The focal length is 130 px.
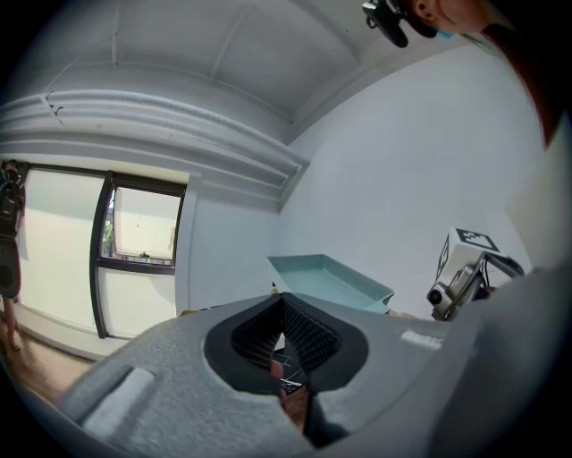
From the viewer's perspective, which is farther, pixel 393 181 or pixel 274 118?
pixel 274 118

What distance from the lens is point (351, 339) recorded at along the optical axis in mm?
45

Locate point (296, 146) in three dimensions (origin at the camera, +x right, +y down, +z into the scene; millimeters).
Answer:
(135, -1000, 1520)

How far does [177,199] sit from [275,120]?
1.745 metres

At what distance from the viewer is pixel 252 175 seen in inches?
57.28

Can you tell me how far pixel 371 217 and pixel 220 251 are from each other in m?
1.246

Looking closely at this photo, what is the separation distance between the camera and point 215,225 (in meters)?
1.175

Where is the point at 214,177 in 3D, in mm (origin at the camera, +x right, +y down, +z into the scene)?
(-701, -495, 1215)

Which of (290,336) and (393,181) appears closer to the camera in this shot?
(290,336)

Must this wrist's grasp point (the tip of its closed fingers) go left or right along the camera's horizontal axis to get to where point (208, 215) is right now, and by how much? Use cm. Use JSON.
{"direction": "left", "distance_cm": 71.6}

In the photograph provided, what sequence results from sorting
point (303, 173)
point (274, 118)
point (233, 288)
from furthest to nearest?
point (274, 118) > point (303, 173) > point (233, 288)

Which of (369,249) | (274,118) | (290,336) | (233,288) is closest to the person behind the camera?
(290,336)

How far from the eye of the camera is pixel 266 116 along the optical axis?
64.66 inches

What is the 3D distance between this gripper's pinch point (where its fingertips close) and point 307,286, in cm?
16.1

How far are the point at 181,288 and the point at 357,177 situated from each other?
1619 millimetres

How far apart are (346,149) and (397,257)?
871 mm

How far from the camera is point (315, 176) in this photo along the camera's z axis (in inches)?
47.56

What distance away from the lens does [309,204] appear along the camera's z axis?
1.225 m

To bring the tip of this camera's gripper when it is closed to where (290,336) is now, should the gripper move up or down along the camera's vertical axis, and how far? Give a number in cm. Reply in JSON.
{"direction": "down", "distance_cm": 2.6}

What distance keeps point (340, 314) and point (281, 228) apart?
1487 mm

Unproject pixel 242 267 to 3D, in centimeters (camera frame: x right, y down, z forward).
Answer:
(-42.1, 39.5, 127.2)

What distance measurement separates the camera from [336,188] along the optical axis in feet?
3.298

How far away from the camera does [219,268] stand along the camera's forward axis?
1.140 metres

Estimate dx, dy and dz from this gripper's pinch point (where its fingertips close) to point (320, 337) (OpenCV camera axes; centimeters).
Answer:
(1.0, 0.5, -5.2)

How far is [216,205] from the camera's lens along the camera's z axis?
120.1 cm

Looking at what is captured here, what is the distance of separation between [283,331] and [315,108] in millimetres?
1982

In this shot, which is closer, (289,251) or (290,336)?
(290,336)
